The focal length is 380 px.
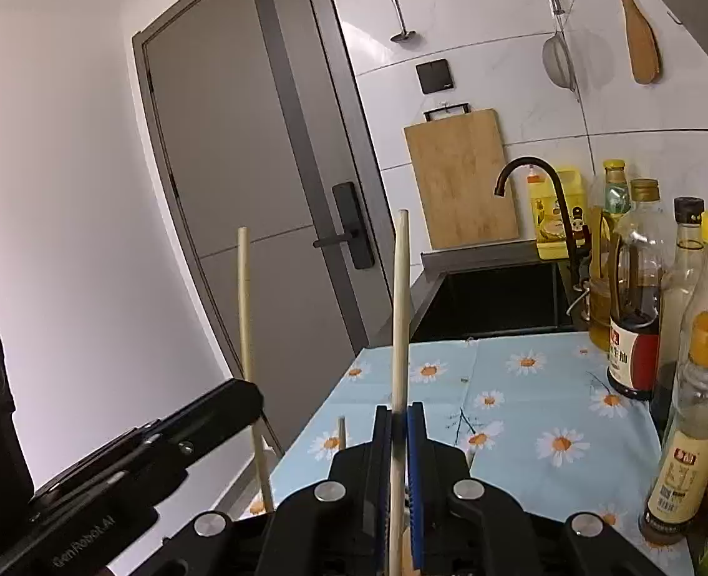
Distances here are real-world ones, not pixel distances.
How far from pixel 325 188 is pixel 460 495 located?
46.83 inches

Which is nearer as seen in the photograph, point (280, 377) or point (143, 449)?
point (143, 449)

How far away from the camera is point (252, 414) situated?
15.1 centimetres

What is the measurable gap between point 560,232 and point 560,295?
0.539 feet

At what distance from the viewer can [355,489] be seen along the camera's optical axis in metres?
0.077

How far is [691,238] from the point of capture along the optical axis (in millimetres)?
240

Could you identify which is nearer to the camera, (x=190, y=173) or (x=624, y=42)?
(x=624, y=42)

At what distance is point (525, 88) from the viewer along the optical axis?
0.834 m

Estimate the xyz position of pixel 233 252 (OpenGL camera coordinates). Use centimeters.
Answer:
(-47.1, 14.3, -144.4)

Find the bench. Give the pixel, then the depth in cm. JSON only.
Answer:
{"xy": [556, 408], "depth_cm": 40.5}

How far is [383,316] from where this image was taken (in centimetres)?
128.7

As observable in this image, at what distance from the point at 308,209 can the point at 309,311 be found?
37.9cm

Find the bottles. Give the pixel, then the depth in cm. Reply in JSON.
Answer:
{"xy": [693, 427], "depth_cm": 15.9}

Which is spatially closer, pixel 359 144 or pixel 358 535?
pixel 358 535

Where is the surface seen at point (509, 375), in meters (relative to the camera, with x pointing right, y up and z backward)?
(0.222, -0.123, -0.506)

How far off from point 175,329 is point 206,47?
114.0 centimetres

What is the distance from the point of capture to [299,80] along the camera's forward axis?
1.089m

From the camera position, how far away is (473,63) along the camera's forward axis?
0.863m

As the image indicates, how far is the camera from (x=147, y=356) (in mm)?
1360
